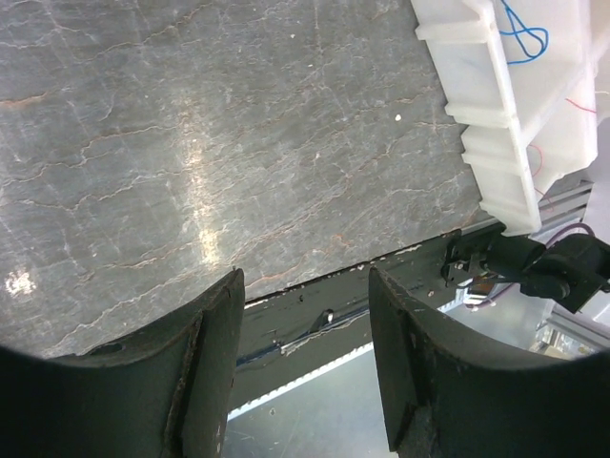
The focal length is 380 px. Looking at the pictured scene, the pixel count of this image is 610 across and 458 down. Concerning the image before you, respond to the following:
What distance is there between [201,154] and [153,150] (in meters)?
0.03

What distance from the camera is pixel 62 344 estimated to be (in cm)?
26.4

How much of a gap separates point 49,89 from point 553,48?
17.18 inches

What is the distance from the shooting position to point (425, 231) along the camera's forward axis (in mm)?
453

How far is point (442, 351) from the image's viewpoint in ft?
0.23

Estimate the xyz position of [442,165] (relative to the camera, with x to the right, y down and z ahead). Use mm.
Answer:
(151, -74, 428)

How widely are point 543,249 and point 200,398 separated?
0.52 metres

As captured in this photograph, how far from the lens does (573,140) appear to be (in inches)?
17.54

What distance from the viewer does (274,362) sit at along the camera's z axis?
38.3 cm

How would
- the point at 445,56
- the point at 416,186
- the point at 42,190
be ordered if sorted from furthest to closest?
the point at 416,186 → the point at 445,56 → the point at 42,190

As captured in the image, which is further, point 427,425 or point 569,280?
point 569,280

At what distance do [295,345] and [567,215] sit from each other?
57.5cm

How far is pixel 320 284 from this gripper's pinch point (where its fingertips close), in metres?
0.24

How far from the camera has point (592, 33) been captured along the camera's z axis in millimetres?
380

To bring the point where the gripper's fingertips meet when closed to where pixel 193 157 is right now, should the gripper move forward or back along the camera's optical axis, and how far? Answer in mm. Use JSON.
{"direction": "forward", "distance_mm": 121}

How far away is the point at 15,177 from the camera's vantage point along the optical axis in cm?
21.8

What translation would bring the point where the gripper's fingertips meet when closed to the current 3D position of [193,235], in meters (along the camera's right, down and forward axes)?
(-0.089, -0.015, 0.141)

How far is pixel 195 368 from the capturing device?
8.4 centimetres

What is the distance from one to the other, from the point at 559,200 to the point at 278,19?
587 millimetres

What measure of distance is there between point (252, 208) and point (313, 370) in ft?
0.70

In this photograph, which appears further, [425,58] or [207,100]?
[425,58]

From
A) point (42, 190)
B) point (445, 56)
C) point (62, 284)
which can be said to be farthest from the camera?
point (445, 56)

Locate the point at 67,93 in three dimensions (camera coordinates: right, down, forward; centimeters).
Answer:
(-14.3, -8.0, 21.7)

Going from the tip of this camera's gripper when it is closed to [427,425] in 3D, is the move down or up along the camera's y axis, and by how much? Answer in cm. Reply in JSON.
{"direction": "down", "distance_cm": 2.0}

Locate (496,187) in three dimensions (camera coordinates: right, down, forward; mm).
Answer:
(222, -51, 445)

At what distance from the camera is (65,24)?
0.677 ft

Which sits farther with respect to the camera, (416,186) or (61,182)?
(416,186)
